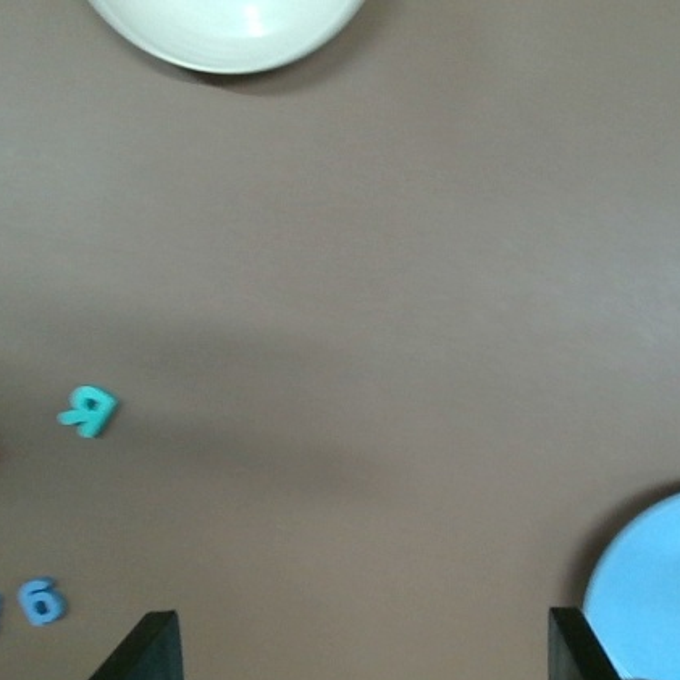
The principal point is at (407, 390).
- I'm trying to figure out where the blue letter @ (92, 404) is compared to the tips of the gripper fingers. Can you give me x, y, z in inches? The axes follow the camera: x right, y down, z forward.
= (-8.3, -2.0, 10.8)
